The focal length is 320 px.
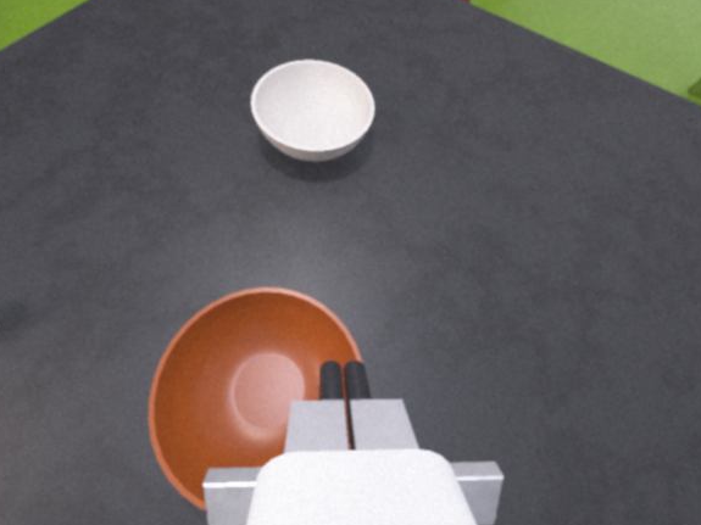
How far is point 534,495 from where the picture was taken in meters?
0.233

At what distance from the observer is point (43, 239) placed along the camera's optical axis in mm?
256

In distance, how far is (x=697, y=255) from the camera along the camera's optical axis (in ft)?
1.095

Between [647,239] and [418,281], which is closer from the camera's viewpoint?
[418,281]

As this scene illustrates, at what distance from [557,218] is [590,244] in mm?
38

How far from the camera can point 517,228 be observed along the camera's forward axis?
320 mm

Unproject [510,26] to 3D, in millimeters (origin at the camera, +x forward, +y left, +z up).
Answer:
(448, -220, 328)

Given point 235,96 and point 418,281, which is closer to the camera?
point 418,281

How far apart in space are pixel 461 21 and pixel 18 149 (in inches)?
21.18

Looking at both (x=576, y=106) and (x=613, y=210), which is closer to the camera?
(x=613, y=210)

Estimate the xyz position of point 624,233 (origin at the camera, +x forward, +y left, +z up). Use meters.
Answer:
(0.333, -0.276, 0.030)

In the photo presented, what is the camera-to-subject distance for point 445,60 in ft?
1.326

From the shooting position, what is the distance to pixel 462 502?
0.271 feet

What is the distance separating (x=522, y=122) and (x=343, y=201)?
242 millimetres

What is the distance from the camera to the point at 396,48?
1.320 feet

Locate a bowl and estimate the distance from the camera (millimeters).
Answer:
(239,383), 231 millimeters

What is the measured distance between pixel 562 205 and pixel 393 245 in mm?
189

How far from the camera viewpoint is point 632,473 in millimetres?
248
